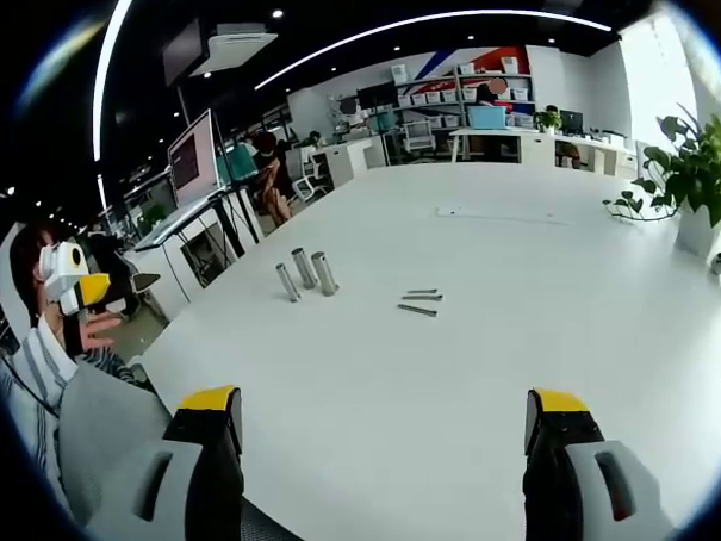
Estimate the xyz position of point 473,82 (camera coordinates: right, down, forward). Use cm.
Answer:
(220.7, -382.0, 367.2)

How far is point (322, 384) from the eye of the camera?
24.2cm

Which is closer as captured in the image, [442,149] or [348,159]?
[348,159]

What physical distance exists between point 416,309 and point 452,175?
64.8 cm

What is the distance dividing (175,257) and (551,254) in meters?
2.17

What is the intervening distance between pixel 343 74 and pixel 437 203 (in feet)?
19.77

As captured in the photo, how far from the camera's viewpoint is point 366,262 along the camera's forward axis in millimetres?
423

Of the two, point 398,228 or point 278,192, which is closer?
point 398,228

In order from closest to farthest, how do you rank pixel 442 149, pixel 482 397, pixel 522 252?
pixel 482 397, pixel 522 252, pixel 442 149

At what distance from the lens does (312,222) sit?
670 millimetres

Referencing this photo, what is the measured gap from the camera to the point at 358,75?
4.58m

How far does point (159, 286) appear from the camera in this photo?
4.951 feet

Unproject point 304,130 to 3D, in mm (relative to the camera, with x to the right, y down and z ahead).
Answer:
(-1393, -3435, 5433)

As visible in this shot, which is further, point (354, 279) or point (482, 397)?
point (354, 279)

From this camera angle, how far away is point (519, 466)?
0.12 metres

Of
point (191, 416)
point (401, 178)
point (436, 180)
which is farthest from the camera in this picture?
point (401, 178)

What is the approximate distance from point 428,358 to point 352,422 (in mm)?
99

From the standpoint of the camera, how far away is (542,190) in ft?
1.80

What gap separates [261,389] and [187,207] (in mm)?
592

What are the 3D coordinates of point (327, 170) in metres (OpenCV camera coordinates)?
(-0.513, -1.512, 3.624)

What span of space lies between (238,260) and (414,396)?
0.54m

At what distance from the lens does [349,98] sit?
4637 mm

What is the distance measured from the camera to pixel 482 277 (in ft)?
1.05
